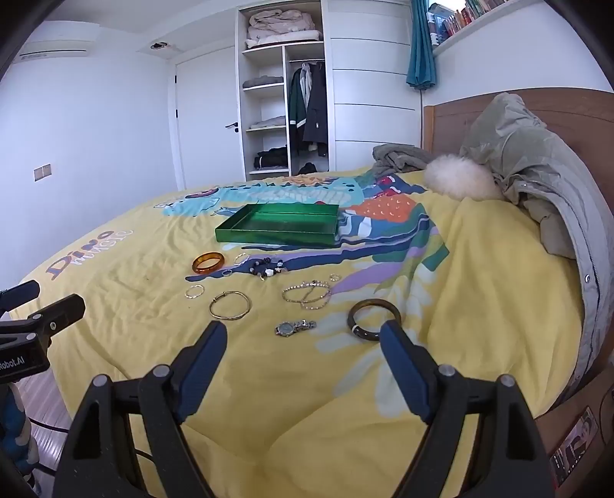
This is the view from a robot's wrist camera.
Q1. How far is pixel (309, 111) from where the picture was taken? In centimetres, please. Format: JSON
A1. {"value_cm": 156.5}

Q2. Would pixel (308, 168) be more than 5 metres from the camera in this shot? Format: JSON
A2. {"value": false}

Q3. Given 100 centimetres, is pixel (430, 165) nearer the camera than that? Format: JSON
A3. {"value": true}

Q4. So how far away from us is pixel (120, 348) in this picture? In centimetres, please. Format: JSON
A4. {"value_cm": 27.8}

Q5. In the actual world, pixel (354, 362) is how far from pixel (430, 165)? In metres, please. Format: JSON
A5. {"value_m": 0.642}

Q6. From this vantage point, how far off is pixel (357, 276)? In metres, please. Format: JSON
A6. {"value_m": 0.409}

